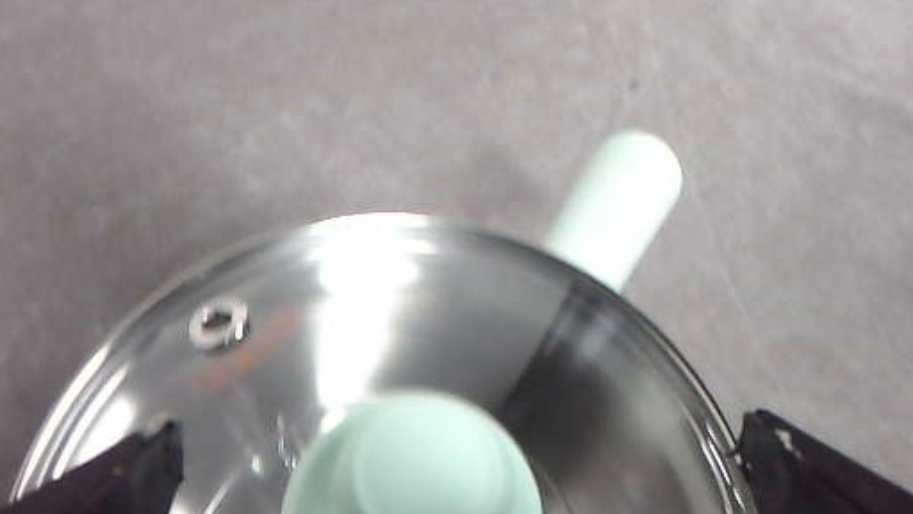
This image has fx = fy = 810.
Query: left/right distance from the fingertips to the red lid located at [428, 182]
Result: red lid not found
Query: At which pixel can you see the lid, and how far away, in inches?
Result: [398, 441], 5.6in
